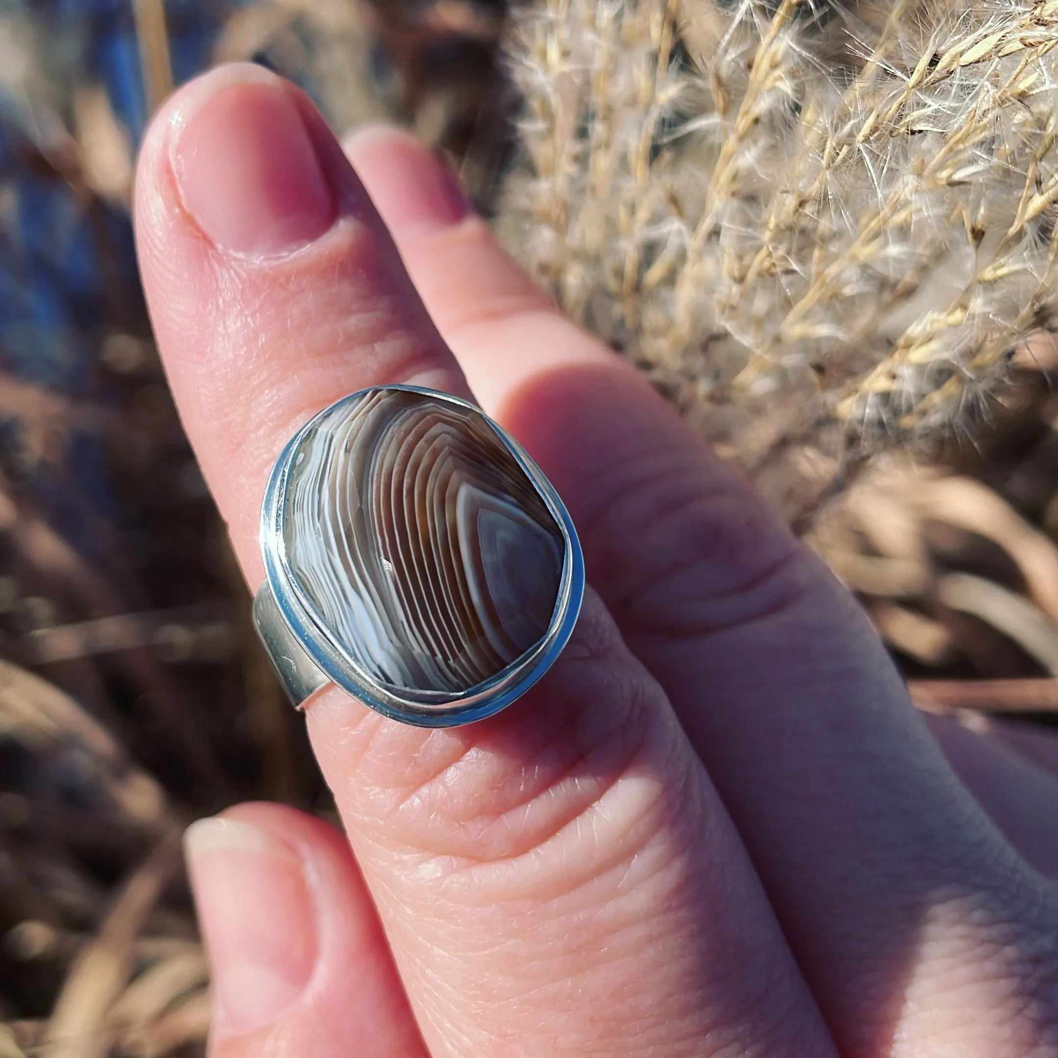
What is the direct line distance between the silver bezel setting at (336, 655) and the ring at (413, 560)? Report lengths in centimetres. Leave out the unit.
0.8
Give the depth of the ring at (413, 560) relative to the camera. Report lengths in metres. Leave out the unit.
0.083
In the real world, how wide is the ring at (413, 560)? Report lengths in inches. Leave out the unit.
0.8
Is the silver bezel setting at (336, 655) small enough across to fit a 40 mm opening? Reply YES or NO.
YES
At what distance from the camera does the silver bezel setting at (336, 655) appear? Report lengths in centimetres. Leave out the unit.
8.4
